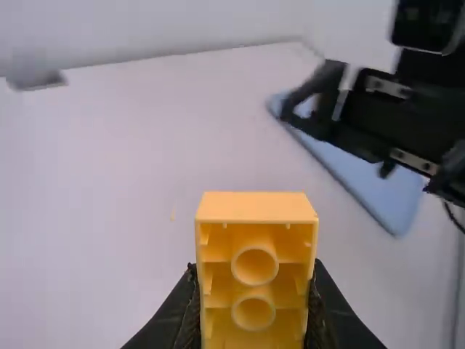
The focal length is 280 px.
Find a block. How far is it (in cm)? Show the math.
Position in the image: (254, 269)
Opposite edges: (197, 270), (312, 270)
Apparent span = 312 - 197 = 115 px
Real span ≈ 3.2 cm
Distance = focal length · real span / apparent span = 280 · 3.2 / 115 = 7.8 cm
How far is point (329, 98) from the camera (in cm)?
21.6
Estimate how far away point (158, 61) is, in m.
0.52
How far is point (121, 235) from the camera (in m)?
0.31
